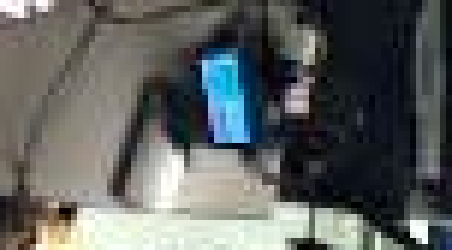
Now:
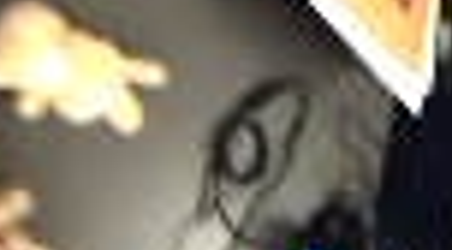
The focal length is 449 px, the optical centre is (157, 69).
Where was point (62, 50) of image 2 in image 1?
out of view
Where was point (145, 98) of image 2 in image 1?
out of view
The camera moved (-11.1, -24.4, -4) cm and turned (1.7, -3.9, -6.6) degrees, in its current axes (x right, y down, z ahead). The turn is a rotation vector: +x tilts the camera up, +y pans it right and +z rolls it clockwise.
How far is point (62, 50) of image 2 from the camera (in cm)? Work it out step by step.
In image 1: out of view, so can't triangulate
Depth ≈ 37.3 cm
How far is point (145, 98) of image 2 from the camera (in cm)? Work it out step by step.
In image 1: out of view, so can't triangulate
Depth ≈ 49.6 cm
